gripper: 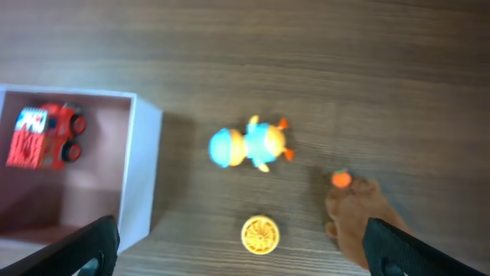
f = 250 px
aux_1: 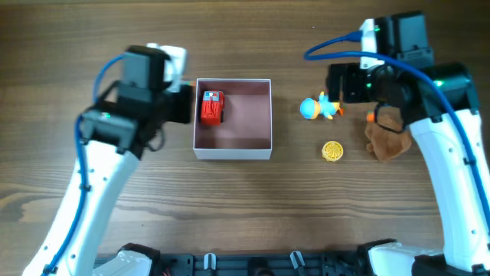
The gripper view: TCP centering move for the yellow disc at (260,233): Right: 2.3 cm; down: 19.0 cm.
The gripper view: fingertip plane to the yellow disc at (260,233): 18.4 cm.
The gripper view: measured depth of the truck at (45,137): 33.2 cm.
